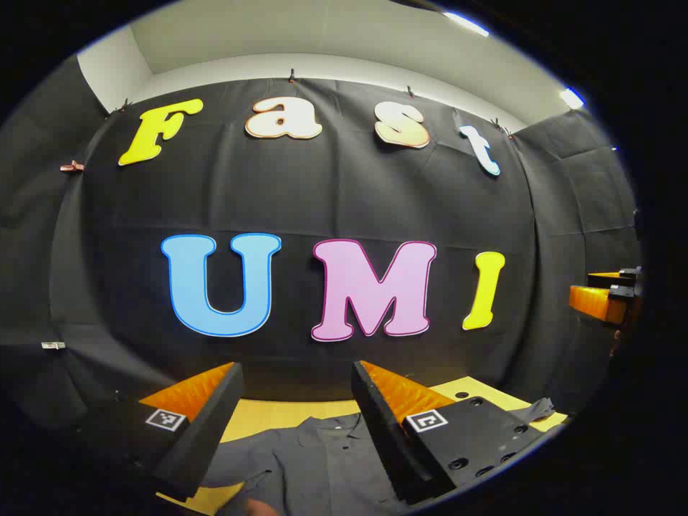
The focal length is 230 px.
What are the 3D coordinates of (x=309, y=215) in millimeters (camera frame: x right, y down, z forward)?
(-86, -127, 585)

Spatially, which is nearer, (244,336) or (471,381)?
(244,336)

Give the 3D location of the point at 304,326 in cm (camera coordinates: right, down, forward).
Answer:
(-10.1, 20.7, 57.8)

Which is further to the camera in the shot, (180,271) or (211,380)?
(180,271)

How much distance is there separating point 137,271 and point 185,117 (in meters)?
0.612

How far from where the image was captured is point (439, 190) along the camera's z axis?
2.140ft

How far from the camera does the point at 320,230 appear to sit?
58.9cm

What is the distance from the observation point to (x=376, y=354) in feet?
2.057

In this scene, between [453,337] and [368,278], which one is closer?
[368,278]

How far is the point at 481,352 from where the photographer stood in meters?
0.719

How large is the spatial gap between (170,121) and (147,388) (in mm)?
1087

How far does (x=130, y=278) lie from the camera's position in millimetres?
449

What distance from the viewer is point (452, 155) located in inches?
26.20

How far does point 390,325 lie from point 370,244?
0.262 metres

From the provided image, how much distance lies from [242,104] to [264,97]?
0.282 feet

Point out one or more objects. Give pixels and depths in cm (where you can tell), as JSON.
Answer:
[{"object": "yellow table", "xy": [279, 413], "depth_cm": 54.9}, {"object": "dark grey collared garment", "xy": [313, 466]}]

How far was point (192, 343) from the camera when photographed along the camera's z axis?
1.659 feet

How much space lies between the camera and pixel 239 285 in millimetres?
537
